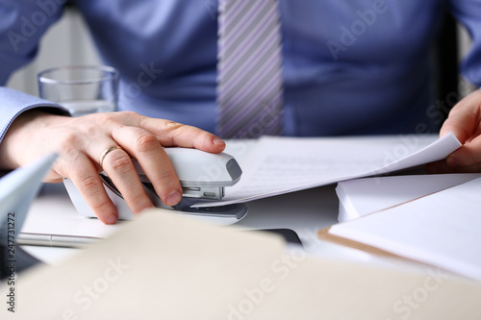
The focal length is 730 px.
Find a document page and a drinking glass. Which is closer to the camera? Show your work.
Document page: pixel (328, 162), depth ≈ 58.6 cm
Drinking glass: pixel (81, 87), depth ≈ 65.8 cm
Compare the depths: 58.6 < 65.8
Answer: document page
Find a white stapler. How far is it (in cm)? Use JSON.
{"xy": [192, 183], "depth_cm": 49.8}
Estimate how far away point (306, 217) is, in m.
0.509
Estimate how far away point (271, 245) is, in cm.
45.4
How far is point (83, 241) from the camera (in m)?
0.466
